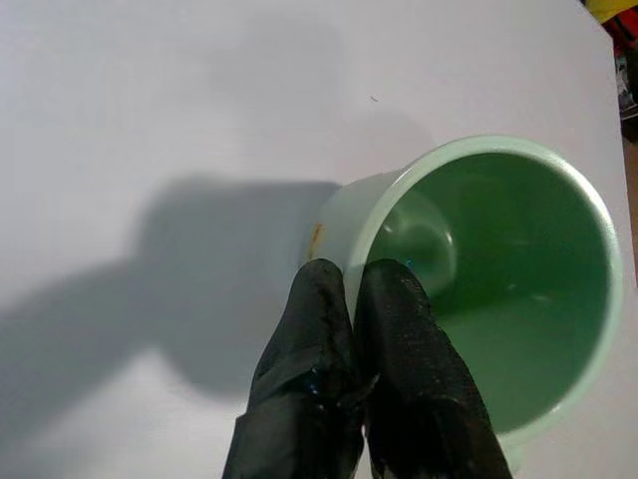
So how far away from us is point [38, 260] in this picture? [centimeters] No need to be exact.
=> It's 12 cm away.
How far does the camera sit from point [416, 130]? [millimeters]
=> 217 mm, roughly.
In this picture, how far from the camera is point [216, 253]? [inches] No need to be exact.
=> 6 in or so.
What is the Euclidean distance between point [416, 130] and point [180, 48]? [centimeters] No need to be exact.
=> Roughly 12 cm in a straight line.
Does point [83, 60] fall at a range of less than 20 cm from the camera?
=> yes
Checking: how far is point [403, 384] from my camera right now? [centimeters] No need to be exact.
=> About 6 cm from the camera.
